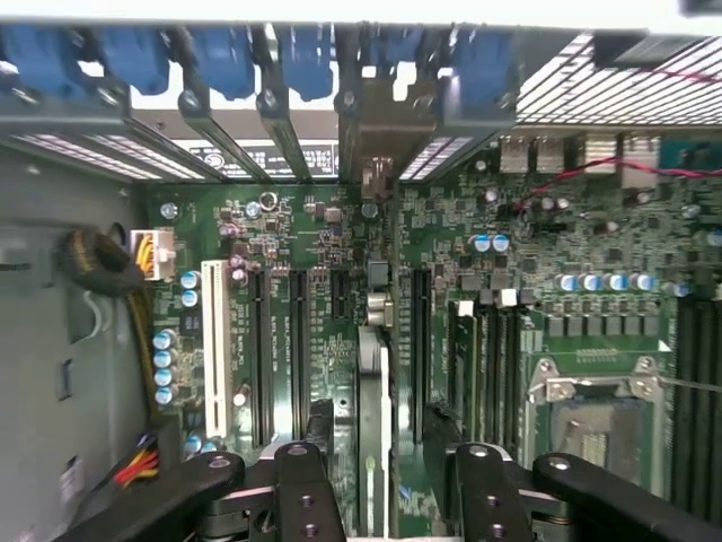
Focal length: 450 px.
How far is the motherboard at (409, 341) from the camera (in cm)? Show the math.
Physical span ≈ 27.0 cm
Endpoints: (156, 352), (676, 330)
Apparent span = √((676 − 156)² + (352 − 330)²) = 520 px
Depth = focal length × physical span ÷ apparent span = 450 × 27.0 ÷ 520 = 23.4 cm
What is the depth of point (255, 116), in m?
0.121
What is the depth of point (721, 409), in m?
0.239
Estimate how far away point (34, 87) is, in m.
0.105
